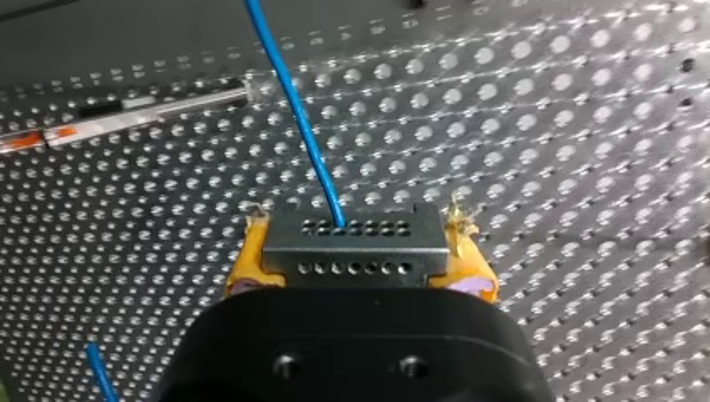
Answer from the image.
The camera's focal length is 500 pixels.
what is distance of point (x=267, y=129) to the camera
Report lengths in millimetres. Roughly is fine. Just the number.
347
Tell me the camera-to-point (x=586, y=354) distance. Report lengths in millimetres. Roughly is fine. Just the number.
351
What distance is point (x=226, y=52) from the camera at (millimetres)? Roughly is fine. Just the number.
339
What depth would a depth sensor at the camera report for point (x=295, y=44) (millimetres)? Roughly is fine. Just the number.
322
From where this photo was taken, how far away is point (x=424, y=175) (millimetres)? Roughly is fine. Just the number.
324
